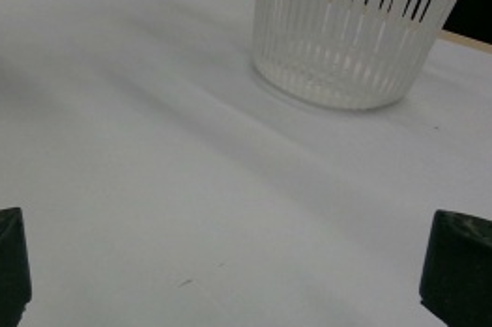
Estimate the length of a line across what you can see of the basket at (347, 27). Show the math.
True size ≈ 12.1 cm
Edges: (253, 41), (433, 41)
Apparent size = 433 - 253 = 180 px
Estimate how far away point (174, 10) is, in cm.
43.6
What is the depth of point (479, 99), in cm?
31.0
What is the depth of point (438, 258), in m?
0.084
